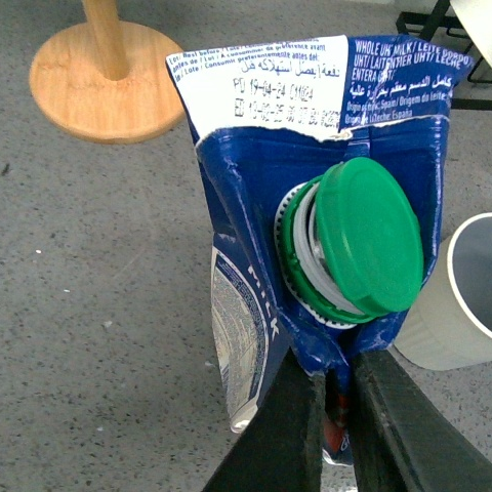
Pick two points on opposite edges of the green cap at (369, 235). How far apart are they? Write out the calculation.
Physical span ≈ 2.8 cm
Opposite edges: (346, 162), (394, 311)
Span in pixels = √((394 - 346)² + (311 - 162)²) = 157 px
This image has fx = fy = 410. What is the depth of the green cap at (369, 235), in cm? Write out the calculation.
Depth = focal length × physical span / span in pixels = 410 × 2.8 / 157 = 7.3 cm
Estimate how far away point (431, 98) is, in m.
0.089
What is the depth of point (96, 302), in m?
0.269
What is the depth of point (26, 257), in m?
0.272
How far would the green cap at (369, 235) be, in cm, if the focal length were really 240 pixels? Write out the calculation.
Depth = focal length × physical span / span in pixels = 240 × 2.8 / 157 = 4.3 cm
